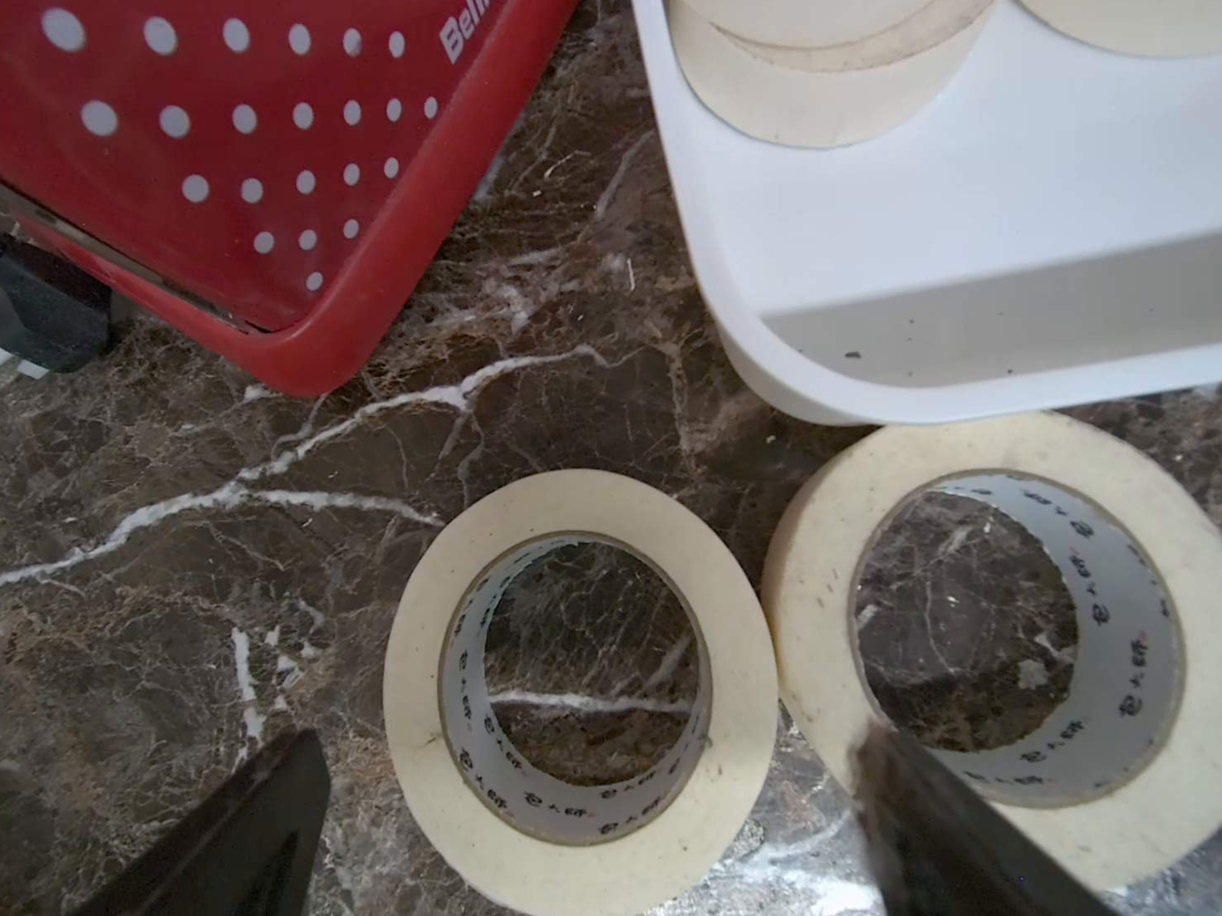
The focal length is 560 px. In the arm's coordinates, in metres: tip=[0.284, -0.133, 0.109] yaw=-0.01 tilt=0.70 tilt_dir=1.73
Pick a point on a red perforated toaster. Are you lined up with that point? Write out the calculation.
Red perforated toaster: pixel (187, 119)
Spot straight below the gripper: (632, 665)
Offset right in the image ≈ -0.093 m
Offset up in the image ≈ 0.126 m
Image right, in the arm's axes = (cos(yaw), sin(yaw)) = (cos(-0.01), sin(-0.01)) = (1.000, -0.010)
Image up, in the arm's axes = (-sin(yaw), cos(yaw)) = (0.010, 1.000)
Move = offset right × image right + offset up × image up = -0.093 × (1.000, -0.010) + 0.126 × (0.010, 1.000) = (-0.092, 0.127) m
Target = tip + move = (0.284, -0.133) + (-0.092, 0.127) = (0.192, -0.006) m
Length of the move = √((-0.092)² + 0.127²) = 0.157 m
Lined up (within 0.02 m)? 0.157 ≥ 0.02, so no
